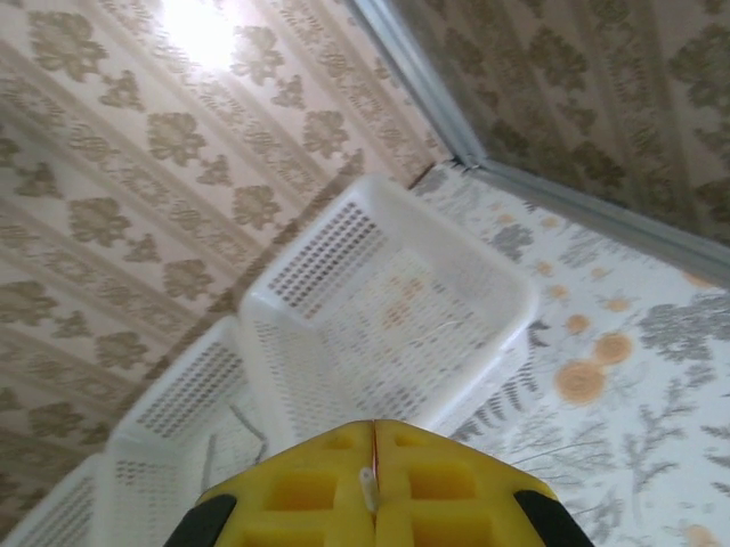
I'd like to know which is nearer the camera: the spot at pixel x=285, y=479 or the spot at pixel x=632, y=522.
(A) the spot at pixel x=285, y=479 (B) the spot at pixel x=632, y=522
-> A
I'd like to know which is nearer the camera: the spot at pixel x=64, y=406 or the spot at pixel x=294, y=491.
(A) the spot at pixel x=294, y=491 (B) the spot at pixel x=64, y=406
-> A
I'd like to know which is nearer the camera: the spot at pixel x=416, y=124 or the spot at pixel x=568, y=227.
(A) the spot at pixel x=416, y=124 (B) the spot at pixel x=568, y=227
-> B
